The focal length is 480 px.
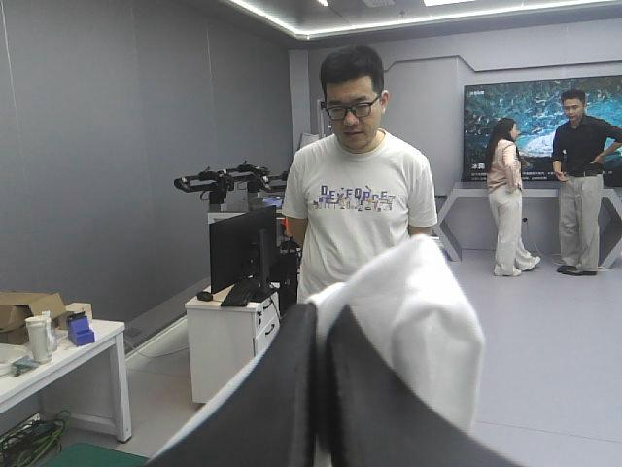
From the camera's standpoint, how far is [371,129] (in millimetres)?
1327

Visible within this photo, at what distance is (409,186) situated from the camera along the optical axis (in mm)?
1505

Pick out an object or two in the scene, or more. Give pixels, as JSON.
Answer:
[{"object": "T-shirt", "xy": [417, 310]}]

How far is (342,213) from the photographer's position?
151.7 cm

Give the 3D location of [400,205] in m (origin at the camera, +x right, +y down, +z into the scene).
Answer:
(0.284, -0.017, 1.501)

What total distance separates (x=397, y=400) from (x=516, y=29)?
589.9cm

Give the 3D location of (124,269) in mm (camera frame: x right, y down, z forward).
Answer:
(-1184, 370, 3088)

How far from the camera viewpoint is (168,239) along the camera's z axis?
11.567 feet

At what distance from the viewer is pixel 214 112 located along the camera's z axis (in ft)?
13.459

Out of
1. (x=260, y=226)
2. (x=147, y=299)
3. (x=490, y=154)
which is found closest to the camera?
(x=260, y=226)

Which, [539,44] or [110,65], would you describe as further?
[539,44]

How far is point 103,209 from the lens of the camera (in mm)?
2887

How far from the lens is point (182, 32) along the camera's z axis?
3632 millimetres

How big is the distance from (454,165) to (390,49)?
5.048 feet

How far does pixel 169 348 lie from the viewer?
3190mm

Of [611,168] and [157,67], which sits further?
[611,168]

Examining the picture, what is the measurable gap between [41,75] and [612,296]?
14.520ft

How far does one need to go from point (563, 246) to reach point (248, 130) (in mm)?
3297
